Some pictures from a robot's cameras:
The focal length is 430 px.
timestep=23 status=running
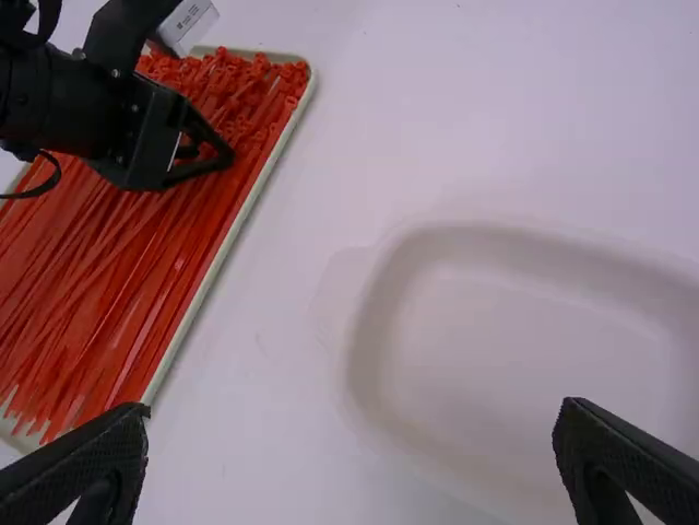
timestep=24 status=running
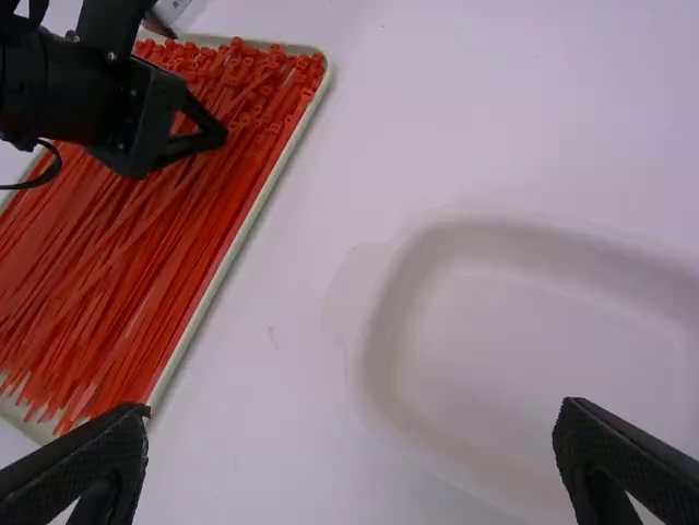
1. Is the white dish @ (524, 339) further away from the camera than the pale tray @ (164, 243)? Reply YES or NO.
NO
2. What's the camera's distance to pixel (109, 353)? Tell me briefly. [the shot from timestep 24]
From the lens, pixel (109, 353) is about 30.6cm away.
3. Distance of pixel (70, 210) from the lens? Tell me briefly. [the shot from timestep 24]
The z-distance from the camera to pixel (70, 210) is 37.2cm.
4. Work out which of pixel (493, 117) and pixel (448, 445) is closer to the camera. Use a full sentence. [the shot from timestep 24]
Looking at pixel (493, 117) and pixel (448, 445), the camera sits closer to pixel (448, 445).
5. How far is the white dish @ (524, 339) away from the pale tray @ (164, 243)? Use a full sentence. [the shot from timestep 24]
A straight line from the white dish @ (524, 339) to the pale tray @ (164, 243) would be 26.6cm long.
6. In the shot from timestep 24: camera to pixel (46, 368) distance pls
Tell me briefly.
Looking through the camera, pixel (46, 368) is about 31.8cm away.
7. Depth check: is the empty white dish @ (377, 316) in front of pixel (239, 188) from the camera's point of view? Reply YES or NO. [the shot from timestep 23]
YES
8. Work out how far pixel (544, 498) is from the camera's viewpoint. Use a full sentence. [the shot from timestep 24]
The distance from the camera to pixel (544, 498) comes out to 21.3cm.
